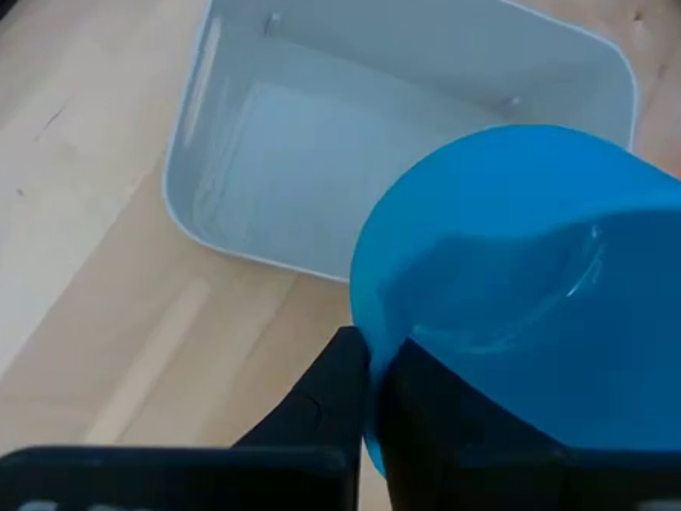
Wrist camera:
Between the spot at pixel (217, 306) and the spot at pixel (657, 289), the greater distance from the camera belongs to the spot at pixel (217, 306).
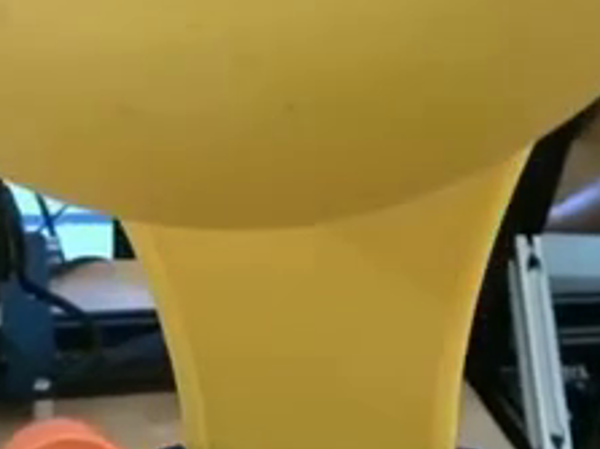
Between the spot at pixel (79, 36) and the spot at pixel (585, 192), the greater distance from the camera belongs to the spot at pixel (585, 192).
